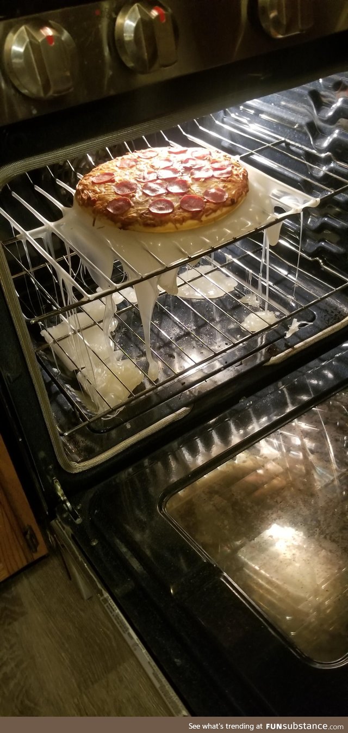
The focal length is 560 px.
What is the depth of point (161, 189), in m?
1.062
